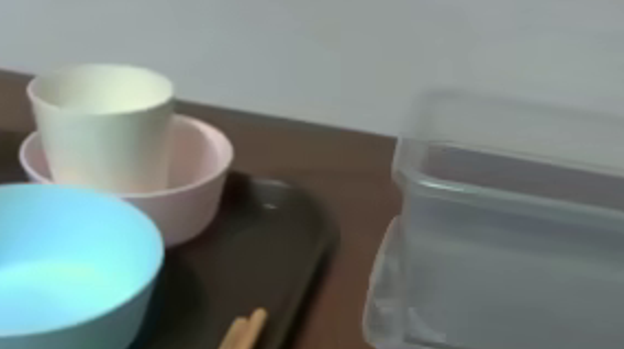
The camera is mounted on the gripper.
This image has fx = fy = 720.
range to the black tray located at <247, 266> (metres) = 0.418
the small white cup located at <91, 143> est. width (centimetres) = 6.5
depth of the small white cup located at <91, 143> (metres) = 0.372
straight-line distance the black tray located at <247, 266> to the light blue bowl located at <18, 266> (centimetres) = 11.9
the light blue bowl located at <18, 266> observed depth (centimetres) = 36.1
